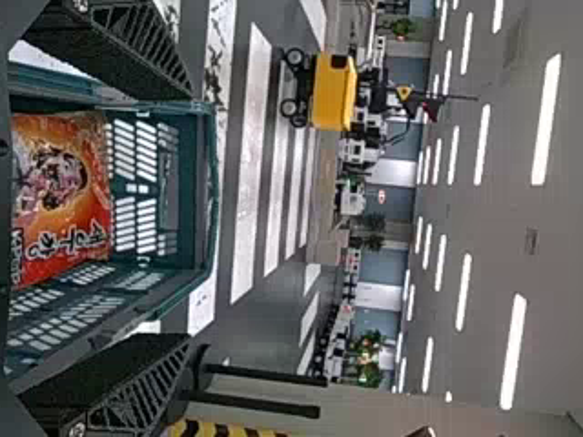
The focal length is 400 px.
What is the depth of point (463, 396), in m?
5.689
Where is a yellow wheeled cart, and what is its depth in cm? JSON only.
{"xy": [334, 90], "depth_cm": 407.0}
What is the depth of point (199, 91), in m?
2.302
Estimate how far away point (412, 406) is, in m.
2.845
